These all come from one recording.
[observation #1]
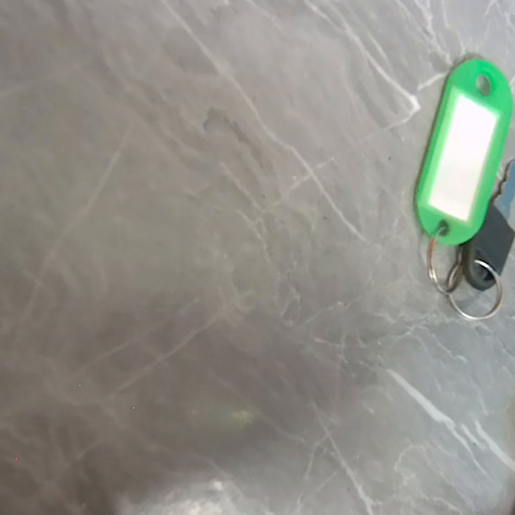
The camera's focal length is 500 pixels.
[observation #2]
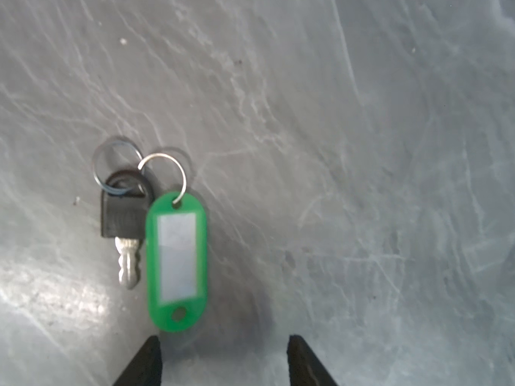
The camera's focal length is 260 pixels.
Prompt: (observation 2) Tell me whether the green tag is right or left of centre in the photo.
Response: left

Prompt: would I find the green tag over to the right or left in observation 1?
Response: right

